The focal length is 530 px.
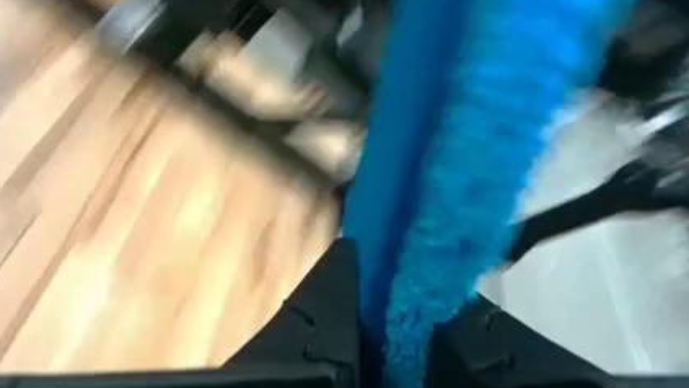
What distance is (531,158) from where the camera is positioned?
0.072 meters

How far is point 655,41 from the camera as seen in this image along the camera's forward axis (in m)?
0.202

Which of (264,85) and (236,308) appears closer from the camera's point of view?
(236,308)

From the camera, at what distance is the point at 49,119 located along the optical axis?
1.940 feet

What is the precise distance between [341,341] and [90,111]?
0.658 m

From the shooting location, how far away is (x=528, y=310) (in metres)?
2.999

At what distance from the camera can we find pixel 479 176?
72 millimetres

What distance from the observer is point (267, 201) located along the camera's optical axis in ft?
2.553

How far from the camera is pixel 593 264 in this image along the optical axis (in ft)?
13.325

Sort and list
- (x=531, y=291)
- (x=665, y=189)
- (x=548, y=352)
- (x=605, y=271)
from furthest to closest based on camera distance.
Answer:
(x=605, y=271) > (x=531, y=291) > (x=665, y=189) > (x=548, y=352)

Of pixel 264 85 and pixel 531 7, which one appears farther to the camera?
pixel 264 85

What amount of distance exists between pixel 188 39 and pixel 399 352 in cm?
68.5

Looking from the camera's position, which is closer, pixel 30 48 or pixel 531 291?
pixel 30 48

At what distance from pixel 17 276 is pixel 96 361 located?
0.358 feet

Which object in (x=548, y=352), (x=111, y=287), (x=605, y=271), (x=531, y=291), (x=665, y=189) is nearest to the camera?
(x=548, y=352)

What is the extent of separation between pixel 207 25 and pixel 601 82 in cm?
56.5

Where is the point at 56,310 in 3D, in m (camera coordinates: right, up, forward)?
(-0.274, -0.110, 0.496)

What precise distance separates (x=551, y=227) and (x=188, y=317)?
2.118 ft

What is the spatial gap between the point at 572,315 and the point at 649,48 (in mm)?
3488

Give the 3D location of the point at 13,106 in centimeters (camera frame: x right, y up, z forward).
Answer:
(-36.5, 9.6, 56.7)

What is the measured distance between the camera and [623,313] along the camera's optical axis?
380.6 cm

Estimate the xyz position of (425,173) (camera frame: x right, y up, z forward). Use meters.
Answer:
(0.011, 0.003, 0.075)

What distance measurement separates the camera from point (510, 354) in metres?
0.064
